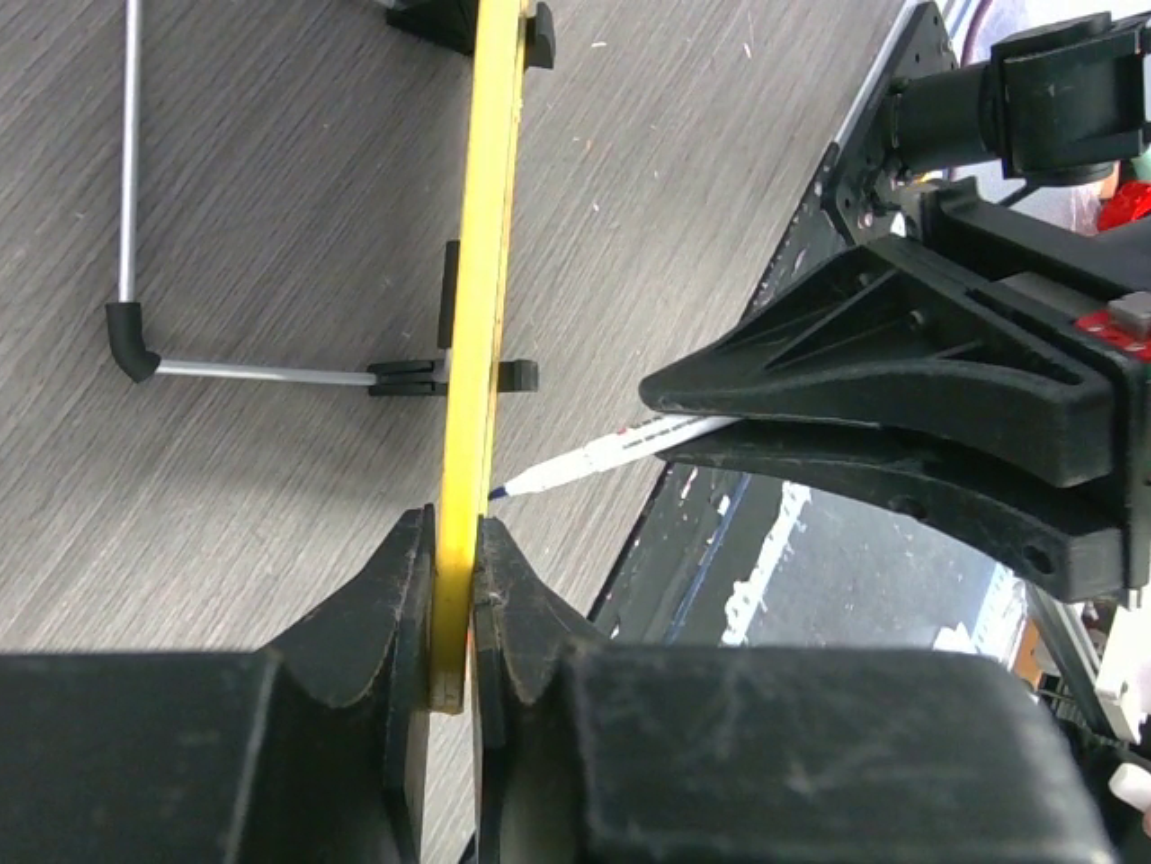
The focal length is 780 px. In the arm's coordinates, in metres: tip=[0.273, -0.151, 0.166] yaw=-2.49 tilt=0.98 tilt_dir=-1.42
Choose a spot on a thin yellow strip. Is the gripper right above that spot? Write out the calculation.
Thin yellow strip: pixel (473, 477)
Spot straight below the gripper: (199, 467)
Error right in the image ≈ -0.011 m, after correcting for the viewing angle (in raw pixels, the point is right of the landing spot)
Error up in the image ≈ 0.013 m
Image right, in the arm's axes = (cos(yaw), sin(yaw)) = (cos(-2.49), sin(-2.49)) = (-0.795, -0.606)
Image up, in the arm's axes = (-sin(yaw), cos(yaw)) = (0.606, -0.795)
Move = error right × image right + error up × image up = -0.011 × (-0.795, -0.606) + 0.013 × (0.606, -0.795) = (0.017, -0.004) m
Goal = tip + move = (0.273, -0.151) + (0.017, -0.004) = (0.290, -0.155) m
Distance to move = √(0.017² + (-0.004)²) = 0.017 m
Lined up (within 0.02 m)? 0.017 < 0.02, so yes
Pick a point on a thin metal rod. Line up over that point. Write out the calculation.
Thin metal rod: pixel (171, 368)
Spot straight below the gripper: (199, 467)
Error right in the image ≈ -0.010 m
Error up in the image ≈ 0.035 m
Image right, in the arm's axes = (cos(yaw), sin(yaw)) = (cos(-2.49), sin(-2.49)) = (-0.795, -0.606)
Image up, in the arm's axes = (-sin(yaw), cos(yaw)) = (0.606, -0.795)
Move = error right × image right + error up × image up = -0.010 × (-0.795, -0.606) + 0.035 × (0.606, -0.795) = (0.029, -0.022) m
Goal = tip + move = (0.273, -0.151) + (0.029, -0.022) = (0.302, -0.173) m
Distance to move = √(0.029² + (-0.022)²) = 0.036 m
Already lined up (within 0.02 m)? 0.036 ≥ 0.02, so no
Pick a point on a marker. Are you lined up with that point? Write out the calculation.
Marker: pixel (659, 432)
Spot straight below the gripper: (199, 467)
Error right in the image ≈ 0.104 m
Error up in the image ≈ 0.014 m
Image right, in the arm's axes = (cos(yaw), sin(yaw)) = (cos(-2.49), sin(-2.49)) = (-0.795, -0.606)
Image up, in the arm's axes = (-sin(yaw), cos(yaw)) = (0.606, -0.795)
Move = error right × image right + error up × image up = 0.104 × (-0.795, -0.606) + 0.014 × (0.606, -0.795) = (-0.074, -0.074) m
Goal = tip + move = (0.273, -0.151) + (-0.074, -0.074) = (0.199, -0.225) m
Distance to move = √((-0.074)² + (-0.074)²) = 0.105 m
Lined up (within 0.02 m)? 0.105 ≥ 0.02, so no
